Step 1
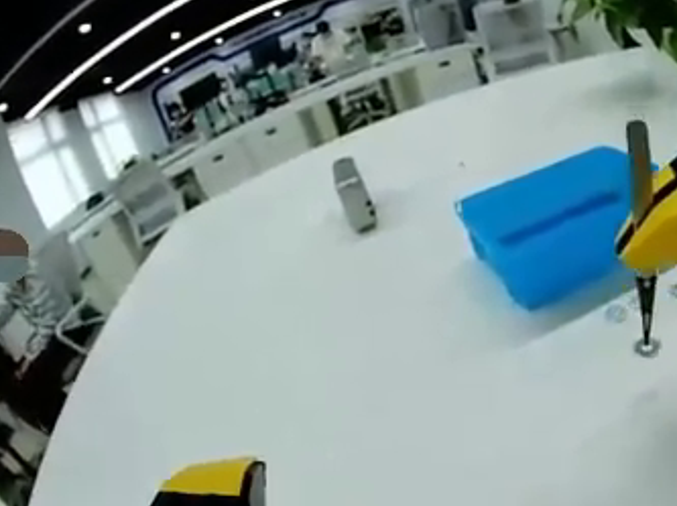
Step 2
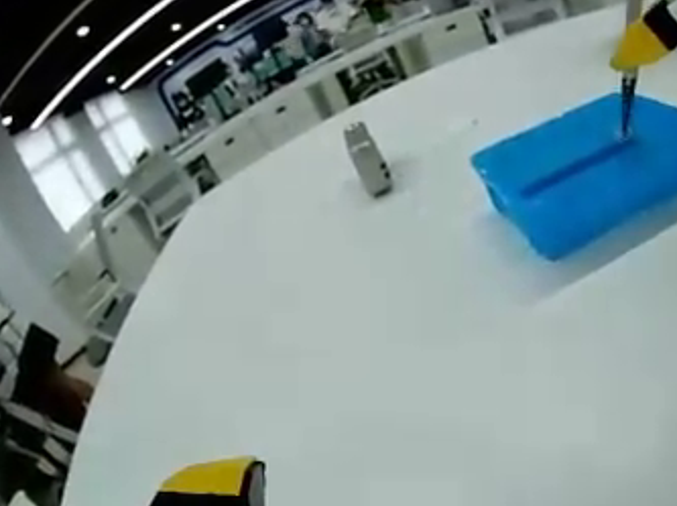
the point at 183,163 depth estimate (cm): 287
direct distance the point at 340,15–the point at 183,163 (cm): 317
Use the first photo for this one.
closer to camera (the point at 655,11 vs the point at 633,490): point at 633,490
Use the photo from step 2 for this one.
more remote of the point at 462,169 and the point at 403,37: point at 403,37
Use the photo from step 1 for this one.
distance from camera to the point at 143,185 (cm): 279
